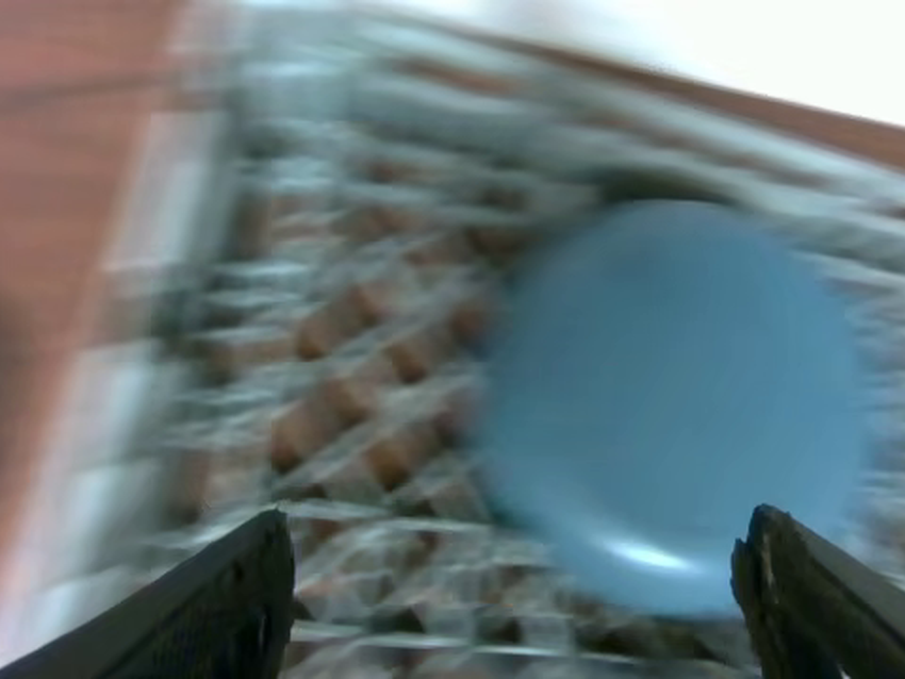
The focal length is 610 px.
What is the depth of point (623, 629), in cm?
32.4
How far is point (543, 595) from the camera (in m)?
0.316
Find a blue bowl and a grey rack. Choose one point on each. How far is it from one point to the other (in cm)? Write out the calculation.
Blue bowl: at (675, 395), depth ≈ 25.7 cm
Grey rack: at (344, 378), depth ≈ 31.9 cm
Offset across the image ≈ 15.6 cm
Depth offset = 31.9 - 25.7 = 6.2 cm
Distance = √(offset across the image² + depth offset²) = √(15.6² + 6.2²) = 16.8 cm
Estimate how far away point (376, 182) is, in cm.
34.2
